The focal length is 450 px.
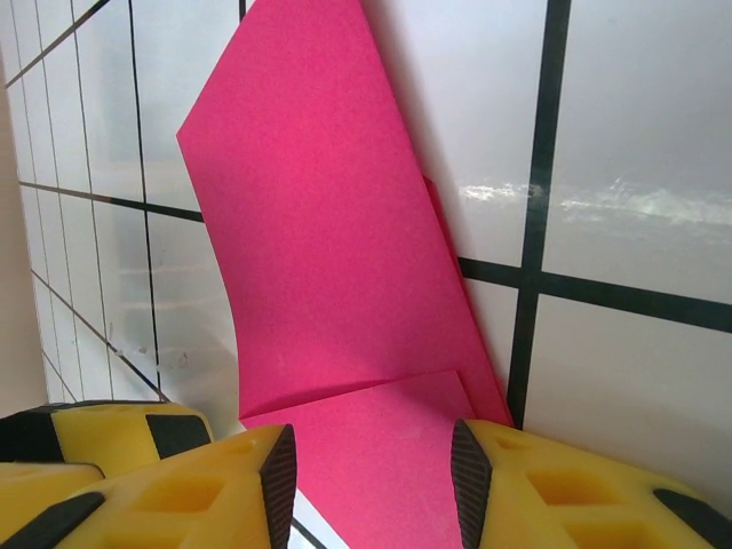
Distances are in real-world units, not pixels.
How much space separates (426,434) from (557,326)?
0.134 ft

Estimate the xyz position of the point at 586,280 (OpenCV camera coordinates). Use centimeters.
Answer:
(3.7, 0.0, 7.5)

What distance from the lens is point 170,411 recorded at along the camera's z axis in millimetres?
162

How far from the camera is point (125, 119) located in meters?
0.23

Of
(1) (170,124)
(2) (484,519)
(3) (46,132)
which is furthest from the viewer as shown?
(3) (46,132)

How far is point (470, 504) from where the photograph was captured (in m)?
0.08

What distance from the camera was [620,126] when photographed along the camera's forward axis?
68mm

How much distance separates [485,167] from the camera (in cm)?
8.5

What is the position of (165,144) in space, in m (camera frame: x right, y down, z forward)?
(-0.086, -0.058, 0.193)

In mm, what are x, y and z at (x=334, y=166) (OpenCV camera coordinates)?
(-8, -28, 113)

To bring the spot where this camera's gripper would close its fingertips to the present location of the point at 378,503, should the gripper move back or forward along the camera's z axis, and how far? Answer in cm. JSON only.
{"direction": "forward", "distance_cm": 2.5}

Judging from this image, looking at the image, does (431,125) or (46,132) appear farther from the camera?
(46,132)

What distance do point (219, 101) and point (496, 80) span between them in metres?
0.10

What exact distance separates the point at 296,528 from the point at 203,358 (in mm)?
80

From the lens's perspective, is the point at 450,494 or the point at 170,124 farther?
the point at 170,124

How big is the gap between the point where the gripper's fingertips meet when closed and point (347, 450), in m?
0.03

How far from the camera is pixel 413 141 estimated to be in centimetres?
9.7

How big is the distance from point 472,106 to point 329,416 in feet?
0.29

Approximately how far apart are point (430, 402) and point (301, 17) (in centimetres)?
9.9

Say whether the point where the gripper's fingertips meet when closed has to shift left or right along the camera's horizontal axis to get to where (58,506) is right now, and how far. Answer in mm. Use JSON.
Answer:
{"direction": "left", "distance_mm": 45}

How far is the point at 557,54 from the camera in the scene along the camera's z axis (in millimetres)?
73

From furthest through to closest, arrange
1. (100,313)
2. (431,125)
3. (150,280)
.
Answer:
(100,313), (150,280), (431,125)

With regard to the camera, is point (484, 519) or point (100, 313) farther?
point (100, 313)

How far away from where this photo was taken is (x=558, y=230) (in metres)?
0.08

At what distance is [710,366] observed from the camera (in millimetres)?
64

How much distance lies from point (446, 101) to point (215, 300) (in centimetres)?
12.4

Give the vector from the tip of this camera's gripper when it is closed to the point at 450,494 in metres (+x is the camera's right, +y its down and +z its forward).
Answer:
(0.017, 0.013, 0.007)
